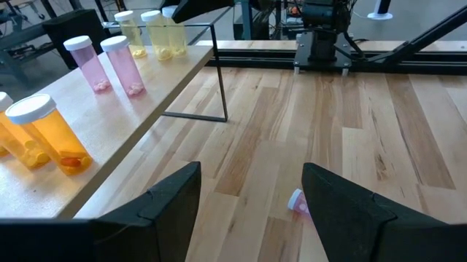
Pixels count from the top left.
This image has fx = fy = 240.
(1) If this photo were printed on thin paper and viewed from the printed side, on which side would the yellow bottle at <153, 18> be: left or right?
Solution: left
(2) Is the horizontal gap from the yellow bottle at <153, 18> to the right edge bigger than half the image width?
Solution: yes
